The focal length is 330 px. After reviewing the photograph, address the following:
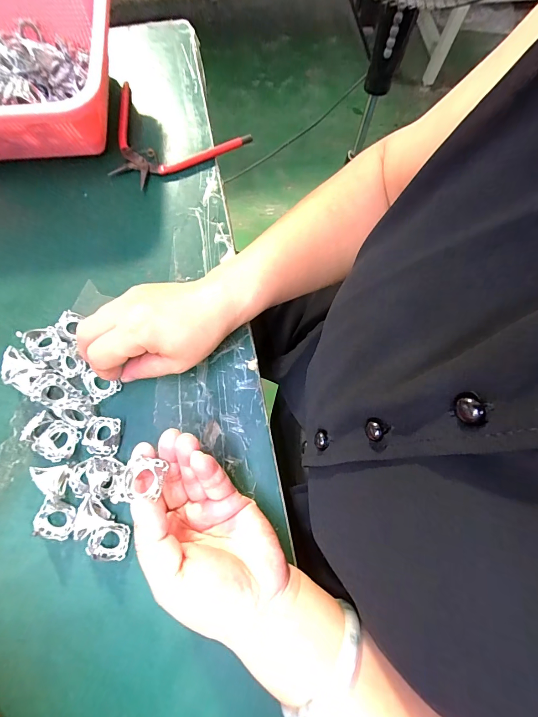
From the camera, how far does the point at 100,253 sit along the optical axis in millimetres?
329

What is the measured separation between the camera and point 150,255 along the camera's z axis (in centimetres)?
32.8

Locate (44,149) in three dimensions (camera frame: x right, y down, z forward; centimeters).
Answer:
(-22.6, -21.1, 33.5)

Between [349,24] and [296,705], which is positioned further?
[349,24]

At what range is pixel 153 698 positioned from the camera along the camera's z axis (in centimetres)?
23.7

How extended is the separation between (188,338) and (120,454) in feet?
0.391

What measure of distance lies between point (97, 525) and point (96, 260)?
0.784ft

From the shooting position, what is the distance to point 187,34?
0.407 m

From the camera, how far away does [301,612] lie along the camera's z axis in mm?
197

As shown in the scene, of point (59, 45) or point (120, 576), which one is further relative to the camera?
point (59, 45)

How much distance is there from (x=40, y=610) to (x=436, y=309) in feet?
1.115

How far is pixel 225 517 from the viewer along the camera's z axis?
0.726ft

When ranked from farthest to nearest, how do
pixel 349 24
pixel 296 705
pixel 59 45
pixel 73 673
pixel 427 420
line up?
1. pixel 349 24
2. pixel 59 45
3. pixel 73 673
4. pixel 296 705
5. pixel 427 420

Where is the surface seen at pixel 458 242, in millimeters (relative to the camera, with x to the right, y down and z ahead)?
(88, -54, 154)

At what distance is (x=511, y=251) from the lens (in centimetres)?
13.7

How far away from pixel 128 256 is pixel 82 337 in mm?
119

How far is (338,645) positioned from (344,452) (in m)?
0.117

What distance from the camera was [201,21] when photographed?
1.408 meters

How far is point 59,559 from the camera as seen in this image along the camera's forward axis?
10.17 inches

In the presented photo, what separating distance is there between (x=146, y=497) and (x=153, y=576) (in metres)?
0.043

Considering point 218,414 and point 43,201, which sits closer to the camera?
point 218,414

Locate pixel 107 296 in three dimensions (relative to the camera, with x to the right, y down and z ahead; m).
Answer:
(-0.154, -0.059, 0.318)

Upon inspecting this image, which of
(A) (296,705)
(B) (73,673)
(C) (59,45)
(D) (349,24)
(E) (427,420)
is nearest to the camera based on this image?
(E) (427,420)
